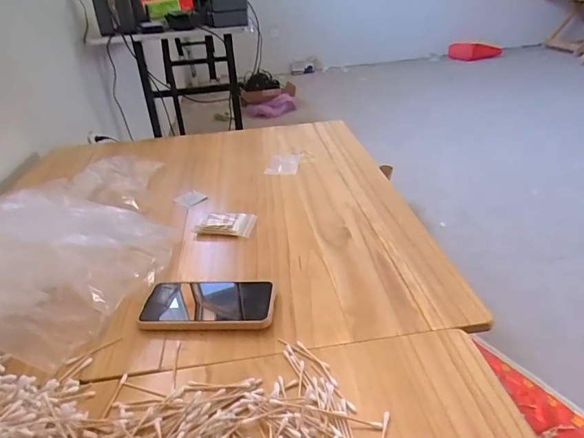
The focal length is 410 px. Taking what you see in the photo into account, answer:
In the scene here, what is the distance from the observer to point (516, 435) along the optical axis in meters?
0.36

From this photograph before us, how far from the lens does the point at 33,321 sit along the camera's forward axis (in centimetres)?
49.0

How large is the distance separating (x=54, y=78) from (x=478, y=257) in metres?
1.72

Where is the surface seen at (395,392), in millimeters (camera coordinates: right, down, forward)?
(103, 172, 410)

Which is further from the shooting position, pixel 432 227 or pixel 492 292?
pixel 432 227

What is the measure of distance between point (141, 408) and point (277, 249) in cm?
29.3

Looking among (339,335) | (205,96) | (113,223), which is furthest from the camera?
(205,96)

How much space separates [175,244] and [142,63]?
1.42 m

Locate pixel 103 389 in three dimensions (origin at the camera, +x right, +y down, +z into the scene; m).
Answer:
(-0.202, 0.183, 0.443)

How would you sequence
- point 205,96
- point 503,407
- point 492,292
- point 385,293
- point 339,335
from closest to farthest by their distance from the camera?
point 503,407, point 339,335, point 385,293, point 492,292, point 205,96

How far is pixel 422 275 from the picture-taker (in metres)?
0.57

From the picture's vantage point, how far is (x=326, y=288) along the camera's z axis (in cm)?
56.2

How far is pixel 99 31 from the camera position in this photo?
5.695 feet

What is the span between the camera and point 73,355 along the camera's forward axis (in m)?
0.48

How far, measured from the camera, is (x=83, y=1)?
5.642 ft

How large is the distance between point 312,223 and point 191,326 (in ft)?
0.93

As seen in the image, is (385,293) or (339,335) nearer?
(339,335)

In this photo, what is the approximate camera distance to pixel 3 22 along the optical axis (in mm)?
1424

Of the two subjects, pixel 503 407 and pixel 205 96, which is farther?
pixel 205 96

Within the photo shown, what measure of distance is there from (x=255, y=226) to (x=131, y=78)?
1417 millimetres

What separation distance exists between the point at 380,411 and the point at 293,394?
87 millimetres

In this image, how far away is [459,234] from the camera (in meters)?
1.61

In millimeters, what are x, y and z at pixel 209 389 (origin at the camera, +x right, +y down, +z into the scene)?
(-87, 178, 433)
